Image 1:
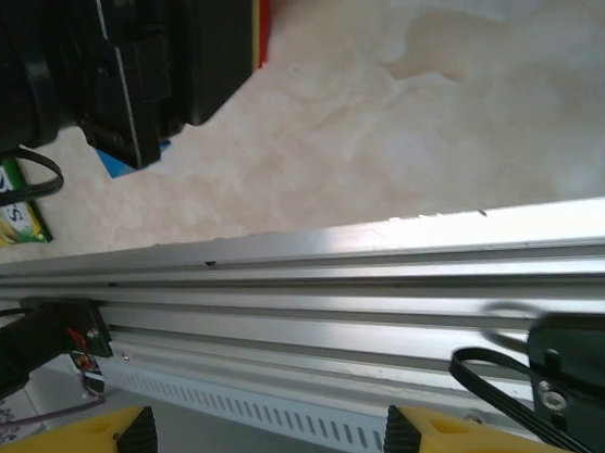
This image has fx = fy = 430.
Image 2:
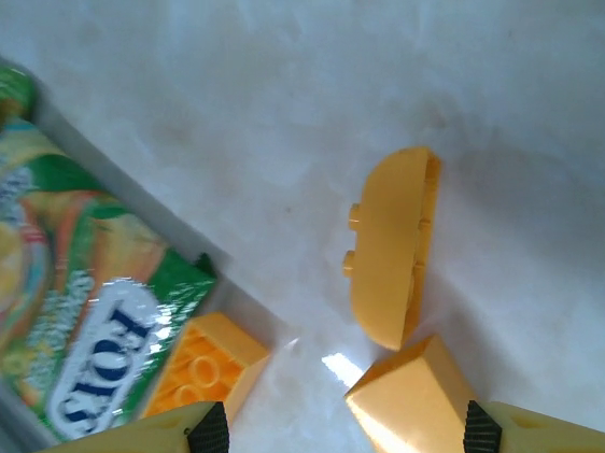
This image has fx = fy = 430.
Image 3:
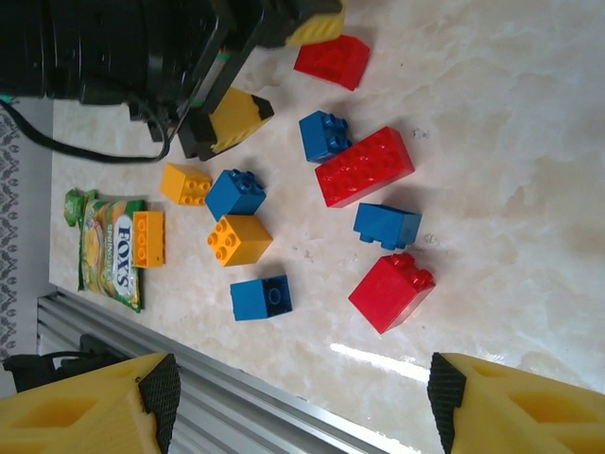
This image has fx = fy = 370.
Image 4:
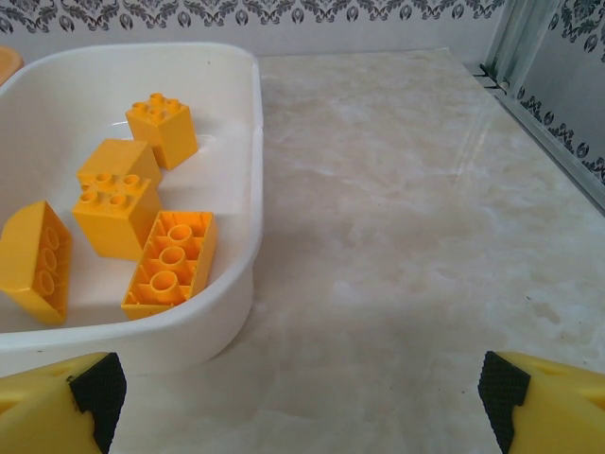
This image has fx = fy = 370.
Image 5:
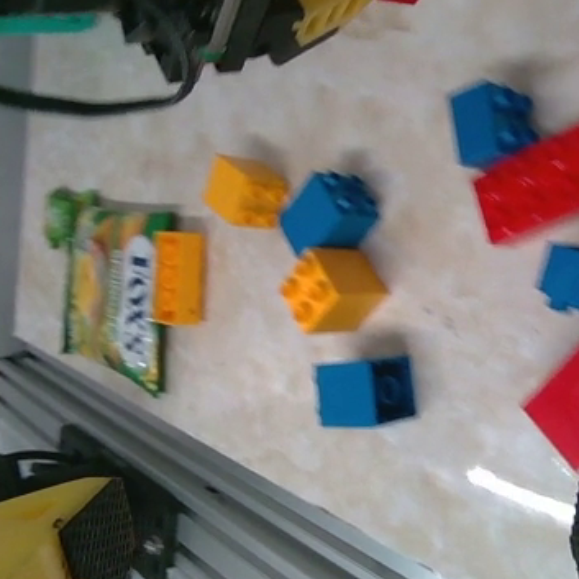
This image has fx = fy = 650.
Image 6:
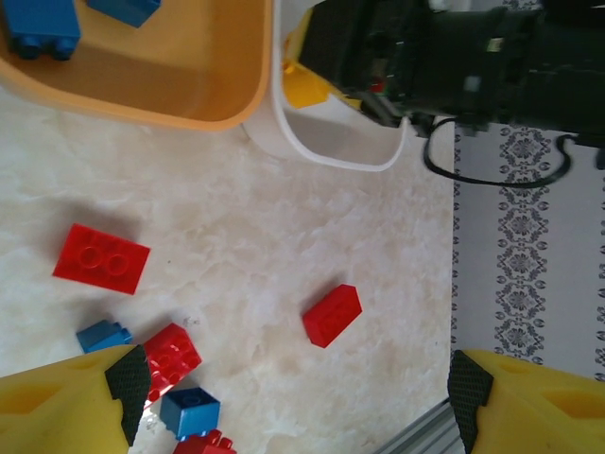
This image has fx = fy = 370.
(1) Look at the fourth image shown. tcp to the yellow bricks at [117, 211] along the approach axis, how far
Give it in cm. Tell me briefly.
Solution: 11.1 centimeters from the fingertips.
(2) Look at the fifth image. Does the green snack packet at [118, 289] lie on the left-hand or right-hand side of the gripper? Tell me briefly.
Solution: Confirmed: left.
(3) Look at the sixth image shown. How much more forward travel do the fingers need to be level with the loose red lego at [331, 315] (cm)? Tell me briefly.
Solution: The loose red lego at [331, 315]: 21.9 centimeters.
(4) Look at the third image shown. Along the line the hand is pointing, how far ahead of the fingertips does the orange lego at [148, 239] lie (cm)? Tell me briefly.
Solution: 30.6 centimeters along the approach axis.
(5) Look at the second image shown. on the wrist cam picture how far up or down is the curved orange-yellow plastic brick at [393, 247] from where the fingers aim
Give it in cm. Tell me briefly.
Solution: About 1.9 centimeters up.
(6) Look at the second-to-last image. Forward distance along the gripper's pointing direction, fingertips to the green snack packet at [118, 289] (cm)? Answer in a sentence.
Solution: That'd be 36.9 centimeters.
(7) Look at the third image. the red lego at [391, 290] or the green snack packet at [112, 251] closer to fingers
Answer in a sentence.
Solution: Closer one's the red lego.
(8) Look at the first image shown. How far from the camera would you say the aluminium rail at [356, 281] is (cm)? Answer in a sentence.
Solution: It's 26.0 centimeters away.
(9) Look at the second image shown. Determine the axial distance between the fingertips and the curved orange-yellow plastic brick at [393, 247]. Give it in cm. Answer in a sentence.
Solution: I'd say 5.1 centimeters.
